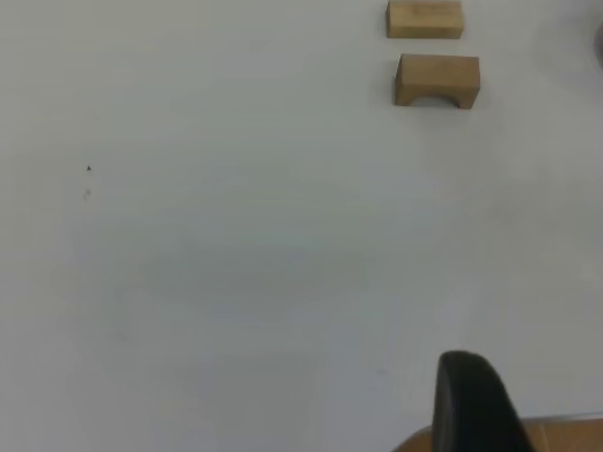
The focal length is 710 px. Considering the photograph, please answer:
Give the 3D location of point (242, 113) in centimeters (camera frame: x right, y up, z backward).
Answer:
(-4.8, 9.2, -58.0)

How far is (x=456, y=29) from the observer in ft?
2.006

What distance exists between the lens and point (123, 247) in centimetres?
52.2

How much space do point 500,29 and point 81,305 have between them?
1.374 feet

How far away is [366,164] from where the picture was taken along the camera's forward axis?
560 mm

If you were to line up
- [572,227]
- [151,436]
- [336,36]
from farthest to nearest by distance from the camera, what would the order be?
1. [336,36]
2. [572,227]
3. [151,436]

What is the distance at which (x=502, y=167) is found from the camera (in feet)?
1.843

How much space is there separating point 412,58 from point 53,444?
0.391 metres

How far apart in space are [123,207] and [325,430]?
22.5 centimetres

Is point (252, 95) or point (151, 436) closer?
point (151, 436)

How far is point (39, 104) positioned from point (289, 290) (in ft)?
0.854

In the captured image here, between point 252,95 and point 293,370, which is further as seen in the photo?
point 252,95

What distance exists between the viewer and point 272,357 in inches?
19.12

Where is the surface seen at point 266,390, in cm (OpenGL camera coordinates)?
(-2.3, -11.1, -47.5)

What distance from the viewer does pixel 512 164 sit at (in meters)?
0.562

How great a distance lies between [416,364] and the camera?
485 millimetres

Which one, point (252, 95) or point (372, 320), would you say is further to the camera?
point (252, 95)

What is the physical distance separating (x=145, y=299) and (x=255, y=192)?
0.117 meters

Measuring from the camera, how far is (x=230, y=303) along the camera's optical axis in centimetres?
50.3

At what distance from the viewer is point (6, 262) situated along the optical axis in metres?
0.515

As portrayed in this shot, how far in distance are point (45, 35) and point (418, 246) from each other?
1.196ft

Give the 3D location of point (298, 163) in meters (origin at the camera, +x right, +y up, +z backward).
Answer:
(-0.003, 0.049, -0.559)

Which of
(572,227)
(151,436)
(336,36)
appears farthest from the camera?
(336,36)
